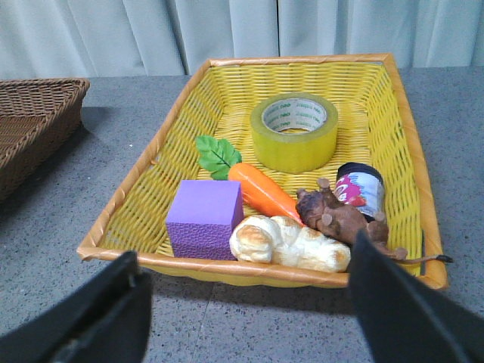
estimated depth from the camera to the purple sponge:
331 mm
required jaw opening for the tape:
104 mm
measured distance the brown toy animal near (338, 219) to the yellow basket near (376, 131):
216 mm
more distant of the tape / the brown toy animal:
the tape
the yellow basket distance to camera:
481 mm
